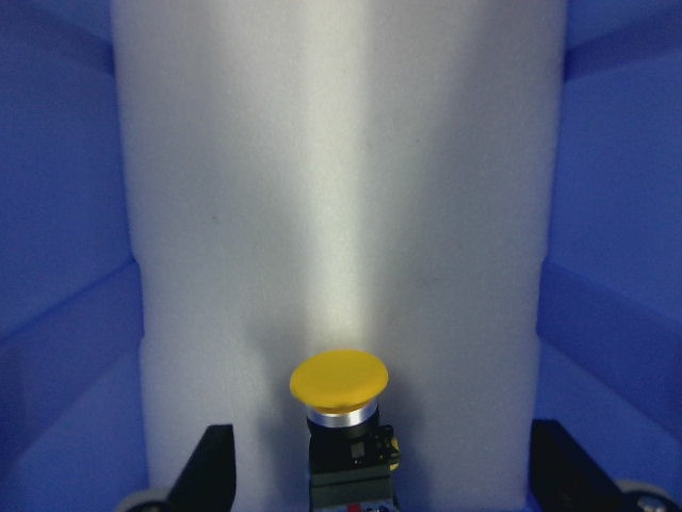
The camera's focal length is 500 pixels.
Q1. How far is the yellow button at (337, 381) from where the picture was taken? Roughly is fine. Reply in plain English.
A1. It's 20 cm away.

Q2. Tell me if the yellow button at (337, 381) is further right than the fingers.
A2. No.

